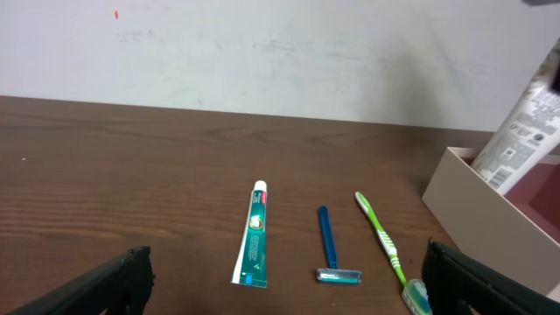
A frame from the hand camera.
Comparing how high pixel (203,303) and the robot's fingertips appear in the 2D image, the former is lower.
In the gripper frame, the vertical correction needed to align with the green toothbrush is 15.9 cm down.
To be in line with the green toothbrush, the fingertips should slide 12.5 cm right.
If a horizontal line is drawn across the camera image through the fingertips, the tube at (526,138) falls above it.
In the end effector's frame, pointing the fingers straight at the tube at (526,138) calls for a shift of 26.0 cm right and 4.1 cm down.
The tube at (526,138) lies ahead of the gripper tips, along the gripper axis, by 20.8 cm.
